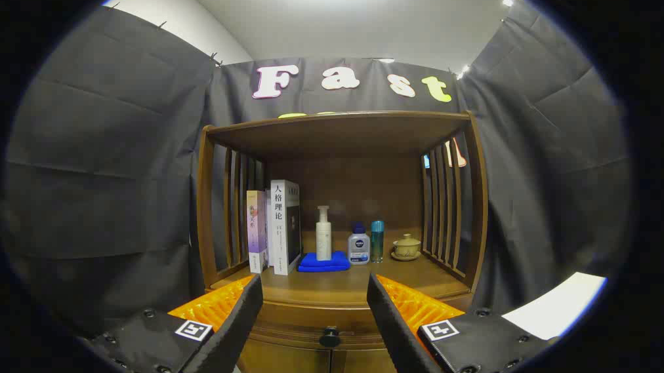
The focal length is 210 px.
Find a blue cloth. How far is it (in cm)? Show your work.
Pixel: (310, 265)
Edge pixels: (299, 263), (348, 259)
Apparent size = sqrt((348 - 299)^2 + (263 - 259)^2) = 49 px
Physical size ≈ 12.8 cm
Depth = focal length * physical size / apparent size = 210 * 12.8 / 49 = 54.9 cm
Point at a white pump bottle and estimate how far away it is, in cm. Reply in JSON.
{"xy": [324, 225], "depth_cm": 59.2}
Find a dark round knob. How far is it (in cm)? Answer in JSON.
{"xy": [330, 340], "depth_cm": 29.7}
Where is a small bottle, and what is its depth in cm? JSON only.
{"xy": [359, 240], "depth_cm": 56.9}
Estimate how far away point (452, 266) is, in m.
0.407
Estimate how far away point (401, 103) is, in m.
1.225
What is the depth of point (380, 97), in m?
1.233
